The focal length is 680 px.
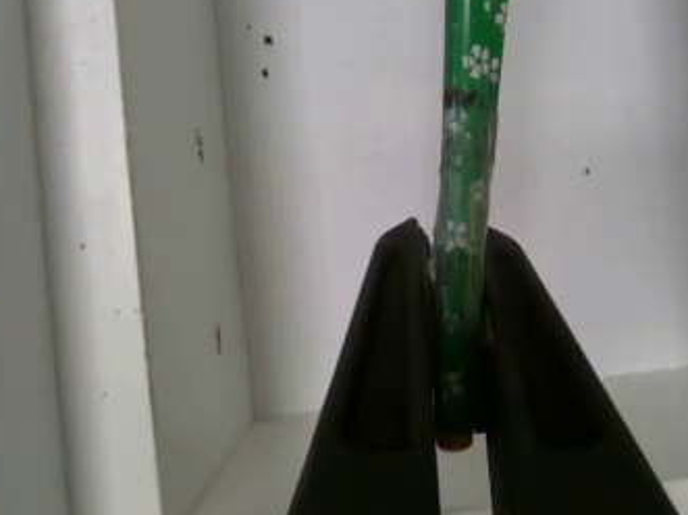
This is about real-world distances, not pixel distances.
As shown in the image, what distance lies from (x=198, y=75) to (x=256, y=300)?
0.287 feet

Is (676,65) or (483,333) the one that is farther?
(676,65)

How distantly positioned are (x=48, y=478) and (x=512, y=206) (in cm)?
19.1

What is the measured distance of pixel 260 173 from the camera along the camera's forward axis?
273 millimetres

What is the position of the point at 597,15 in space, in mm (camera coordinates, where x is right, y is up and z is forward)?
(103, 98, 267)

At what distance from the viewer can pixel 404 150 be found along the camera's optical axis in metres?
0.268

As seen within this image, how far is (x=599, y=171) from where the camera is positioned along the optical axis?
0.265m

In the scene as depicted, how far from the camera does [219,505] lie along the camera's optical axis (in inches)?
6.61

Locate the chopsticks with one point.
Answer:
(470, 138)

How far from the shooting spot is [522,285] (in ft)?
0.359

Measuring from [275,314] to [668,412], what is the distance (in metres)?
0.145

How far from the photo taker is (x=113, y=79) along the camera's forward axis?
0.484 feet

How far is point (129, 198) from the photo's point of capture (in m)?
0.147

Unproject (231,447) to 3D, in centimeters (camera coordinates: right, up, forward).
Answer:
(-3.5, -6.0, 21.5)

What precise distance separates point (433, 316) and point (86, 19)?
98mm

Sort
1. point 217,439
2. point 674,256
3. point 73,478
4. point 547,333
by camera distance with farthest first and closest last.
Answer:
point 674,256
point 217,439
point 73,478
point 547,333

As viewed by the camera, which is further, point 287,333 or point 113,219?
point 287,333

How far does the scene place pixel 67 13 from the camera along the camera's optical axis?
14.7 centimetres
